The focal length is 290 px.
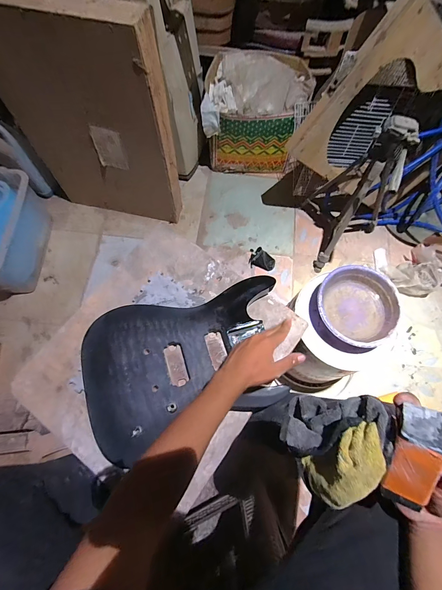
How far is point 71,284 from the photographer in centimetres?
111.7

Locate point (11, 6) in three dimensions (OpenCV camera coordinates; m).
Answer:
(-0.451, -0.621, 0.618)

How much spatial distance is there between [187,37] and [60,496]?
1.238 metres

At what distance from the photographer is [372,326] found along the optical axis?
72.0 centimetres

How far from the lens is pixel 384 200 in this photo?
1.115 metres

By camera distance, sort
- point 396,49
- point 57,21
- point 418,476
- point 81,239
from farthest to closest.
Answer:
1. point 81,239
2. point 396,49
3. point 57,21
4. point 418,476

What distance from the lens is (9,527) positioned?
1.130 feet

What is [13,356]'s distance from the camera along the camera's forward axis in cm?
100.0

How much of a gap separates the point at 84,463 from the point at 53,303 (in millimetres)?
713

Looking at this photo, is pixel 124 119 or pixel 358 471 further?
pixel 124 119

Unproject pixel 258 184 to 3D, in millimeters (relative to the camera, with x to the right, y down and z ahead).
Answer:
(170, -503, 1304)

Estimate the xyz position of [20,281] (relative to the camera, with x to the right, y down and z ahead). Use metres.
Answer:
(-0.735, -0.049, 1.053)

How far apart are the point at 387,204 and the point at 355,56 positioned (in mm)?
601

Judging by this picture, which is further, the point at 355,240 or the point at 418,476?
the point at 355,240

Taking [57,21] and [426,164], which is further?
[426,164]

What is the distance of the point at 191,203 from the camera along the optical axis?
48.65 inches

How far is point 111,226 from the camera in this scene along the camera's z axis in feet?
3.939

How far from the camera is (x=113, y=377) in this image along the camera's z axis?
552mm

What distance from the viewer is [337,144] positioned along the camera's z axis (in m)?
0.984

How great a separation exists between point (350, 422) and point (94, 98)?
94.6 cm

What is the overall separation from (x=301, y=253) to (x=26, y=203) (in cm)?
104.9

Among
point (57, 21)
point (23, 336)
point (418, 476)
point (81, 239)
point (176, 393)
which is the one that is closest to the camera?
point (418, 476)

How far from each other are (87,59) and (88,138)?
0.841 feet
